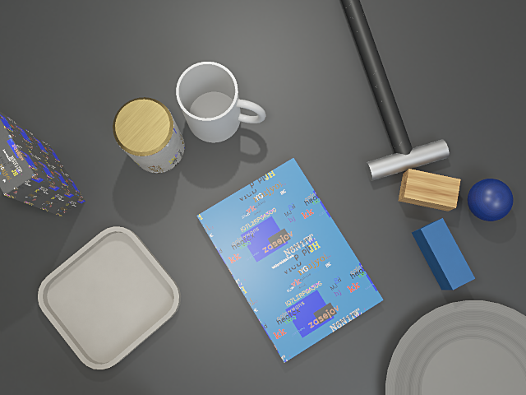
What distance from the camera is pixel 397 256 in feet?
2.571

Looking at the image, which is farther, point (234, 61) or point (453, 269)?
point (234, 61)

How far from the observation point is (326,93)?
2.692ft

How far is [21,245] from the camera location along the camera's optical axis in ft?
2.576

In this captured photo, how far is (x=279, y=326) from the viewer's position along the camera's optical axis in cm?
75.2

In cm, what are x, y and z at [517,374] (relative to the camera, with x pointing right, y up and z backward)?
(33.3, -23.2, -75.5)

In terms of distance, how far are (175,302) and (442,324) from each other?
35.1 centimetres

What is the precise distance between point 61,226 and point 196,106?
0.249m

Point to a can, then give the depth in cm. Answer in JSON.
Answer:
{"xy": [149, 134], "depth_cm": 69.7}

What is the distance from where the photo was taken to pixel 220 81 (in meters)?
0.771

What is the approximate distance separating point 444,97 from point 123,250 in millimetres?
496

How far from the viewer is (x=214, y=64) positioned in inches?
28.19

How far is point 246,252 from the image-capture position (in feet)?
2.518

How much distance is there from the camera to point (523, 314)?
77.2 centimetres

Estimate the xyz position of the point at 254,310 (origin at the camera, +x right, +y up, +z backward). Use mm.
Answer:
(-11, -148, -755)

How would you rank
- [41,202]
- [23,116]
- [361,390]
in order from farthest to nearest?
1. [23,116]
2. [361,390]
3. [41,202]

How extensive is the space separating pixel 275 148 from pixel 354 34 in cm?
19.6

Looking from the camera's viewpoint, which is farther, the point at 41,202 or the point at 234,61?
the point at 234,61

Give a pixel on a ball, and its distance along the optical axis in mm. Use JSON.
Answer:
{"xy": [490, 199], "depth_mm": 741}
